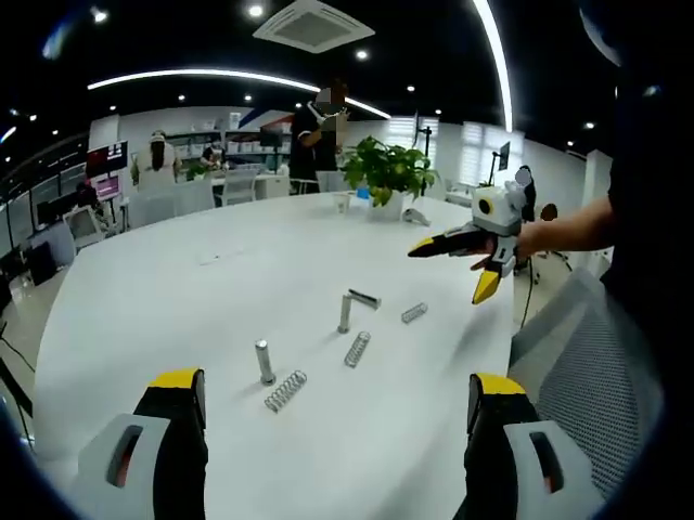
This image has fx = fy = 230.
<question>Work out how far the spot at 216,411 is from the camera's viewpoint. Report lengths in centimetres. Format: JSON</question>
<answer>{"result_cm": 16.7}</answer>
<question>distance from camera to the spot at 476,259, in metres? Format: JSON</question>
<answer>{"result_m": 0.585}</answer>
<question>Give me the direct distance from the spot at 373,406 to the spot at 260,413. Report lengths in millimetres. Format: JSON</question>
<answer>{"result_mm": 110}</answer>
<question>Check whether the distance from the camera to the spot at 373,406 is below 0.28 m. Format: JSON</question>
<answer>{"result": true}</answer>
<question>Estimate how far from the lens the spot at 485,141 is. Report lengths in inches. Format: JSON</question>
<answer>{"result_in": 140.2}</answer>
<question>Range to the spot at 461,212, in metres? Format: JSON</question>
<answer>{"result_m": 1.342}</answer>
